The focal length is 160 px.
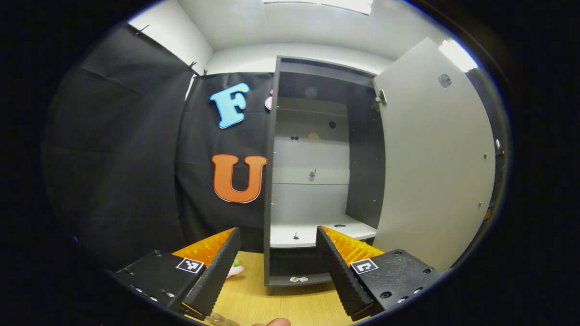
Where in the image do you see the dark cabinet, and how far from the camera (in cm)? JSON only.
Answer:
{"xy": [271, 179], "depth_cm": 31.7}

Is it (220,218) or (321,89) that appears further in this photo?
(220,218)

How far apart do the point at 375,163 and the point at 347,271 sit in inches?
18.21

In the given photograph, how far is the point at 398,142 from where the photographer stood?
33.1 cm

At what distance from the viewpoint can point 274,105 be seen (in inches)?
13.06

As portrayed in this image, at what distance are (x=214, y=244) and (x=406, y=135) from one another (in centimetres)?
43.3

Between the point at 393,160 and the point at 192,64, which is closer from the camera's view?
the point at 393,160

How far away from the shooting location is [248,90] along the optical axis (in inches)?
33.52

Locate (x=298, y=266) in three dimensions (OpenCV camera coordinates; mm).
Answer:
(34, 405, 415)

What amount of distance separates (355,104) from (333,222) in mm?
545

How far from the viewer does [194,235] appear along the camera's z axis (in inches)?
27.30

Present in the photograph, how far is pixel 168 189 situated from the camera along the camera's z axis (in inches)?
24.70

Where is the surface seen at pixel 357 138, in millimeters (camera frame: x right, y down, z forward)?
(274, -109, 571)

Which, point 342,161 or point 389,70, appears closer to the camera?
point 389,70

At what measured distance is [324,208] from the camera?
23.85 inches

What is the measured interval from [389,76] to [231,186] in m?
0.84

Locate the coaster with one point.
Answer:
(224, 322)

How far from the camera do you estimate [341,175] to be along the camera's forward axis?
0.62 meters

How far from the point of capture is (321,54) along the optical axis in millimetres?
1244
